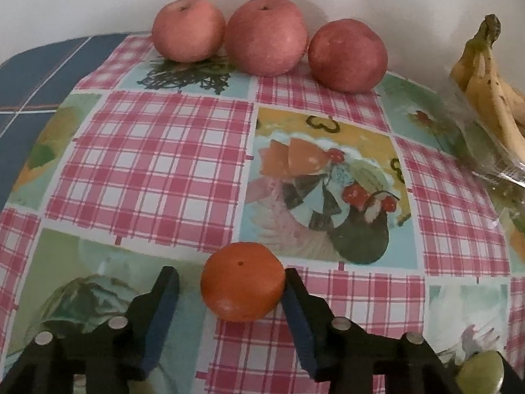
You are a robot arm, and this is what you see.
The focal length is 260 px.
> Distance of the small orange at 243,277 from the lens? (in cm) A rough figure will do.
10 centimetres.
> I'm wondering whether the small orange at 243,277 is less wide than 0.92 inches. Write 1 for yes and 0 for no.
0
